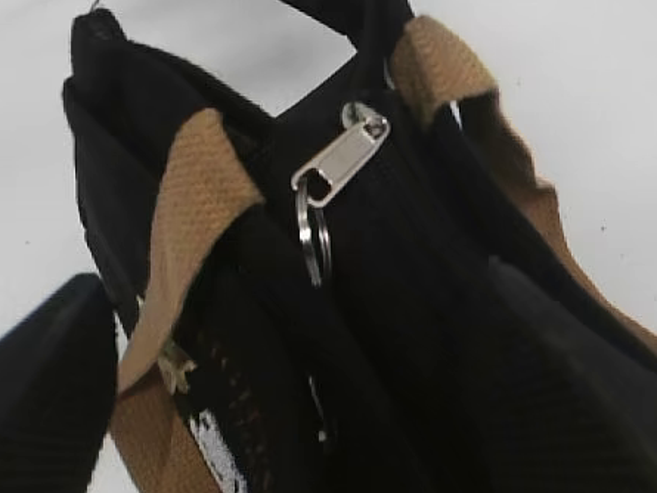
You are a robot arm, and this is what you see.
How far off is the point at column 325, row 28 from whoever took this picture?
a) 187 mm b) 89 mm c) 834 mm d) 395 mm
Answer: d)
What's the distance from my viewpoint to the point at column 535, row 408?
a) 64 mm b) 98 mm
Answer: b)
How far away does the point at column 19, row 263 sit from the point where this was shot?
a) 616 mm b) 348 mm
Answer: b)
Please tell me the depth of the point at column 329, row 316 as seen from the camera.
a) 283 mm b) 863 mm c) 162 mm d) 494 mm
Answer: c)
